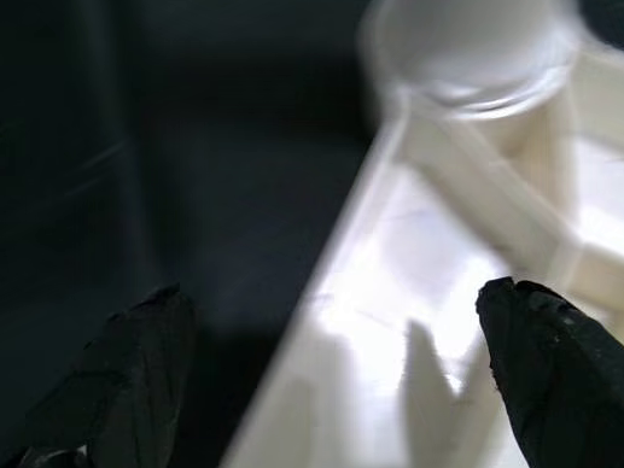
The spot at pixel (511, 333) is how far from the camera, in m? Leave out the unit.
0.091
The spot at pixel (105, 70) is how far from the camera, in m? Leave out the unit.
0.203
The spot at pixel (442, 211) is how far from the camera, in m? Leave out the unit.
0.174
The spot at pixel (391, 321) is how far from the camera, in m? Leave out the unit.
0.163
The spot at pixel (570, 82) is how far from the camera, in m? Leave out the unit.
0.166
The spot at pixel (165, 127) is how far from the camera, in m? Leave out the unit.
0.190
